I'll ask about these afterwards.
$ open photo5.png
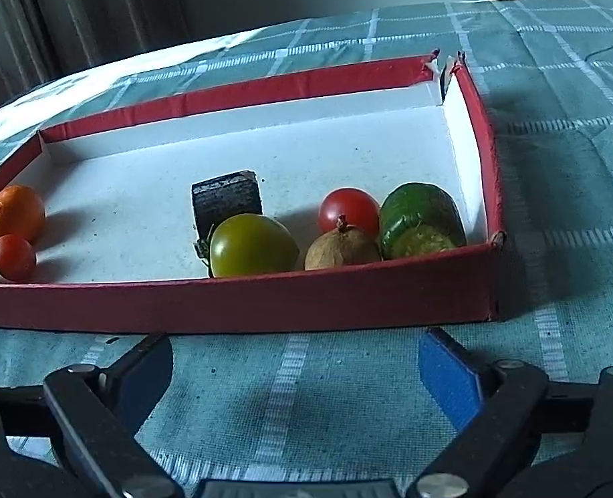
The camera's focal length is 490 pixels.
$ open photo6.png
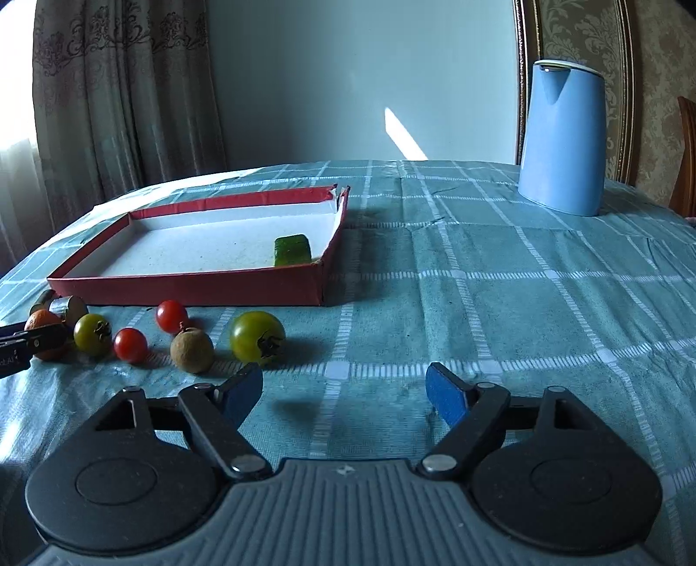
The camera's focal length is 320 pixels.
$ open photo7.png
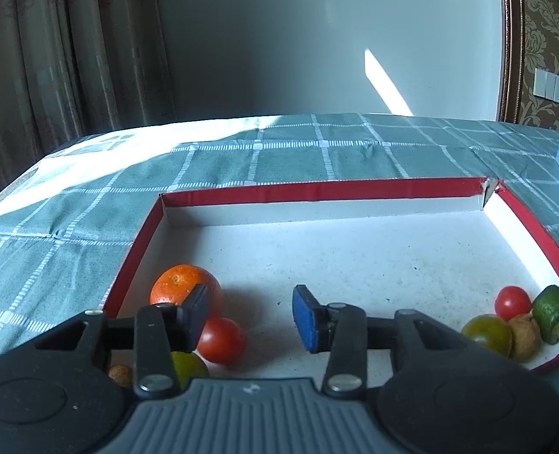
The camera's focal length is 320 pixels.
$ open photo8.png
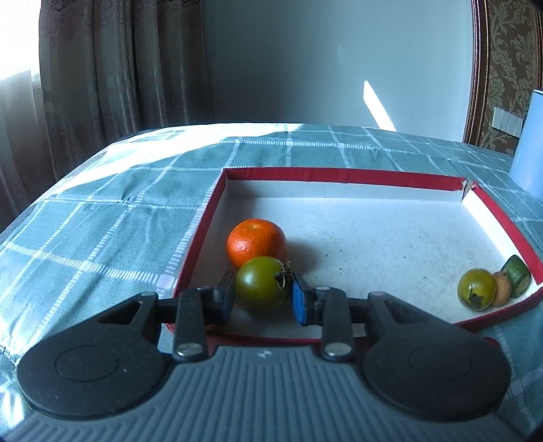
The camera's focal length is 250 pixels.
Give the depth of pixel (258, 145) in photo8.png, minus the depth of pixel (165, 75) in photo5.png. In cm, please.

-8.6

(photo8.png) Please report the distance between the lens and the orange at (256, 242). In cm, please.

16.9

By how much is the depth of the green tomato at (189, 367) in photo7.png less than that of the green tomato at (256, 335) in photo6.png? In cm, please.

4.7

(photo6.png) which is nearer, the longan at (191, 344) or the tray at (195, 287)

longan

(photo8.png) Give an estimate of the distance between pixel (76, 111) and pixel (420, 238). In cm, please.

93.0

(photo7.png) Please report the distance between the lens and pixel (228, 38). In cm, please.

99.5

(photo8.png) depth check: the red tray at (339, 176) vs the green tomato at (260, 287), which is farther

red tray

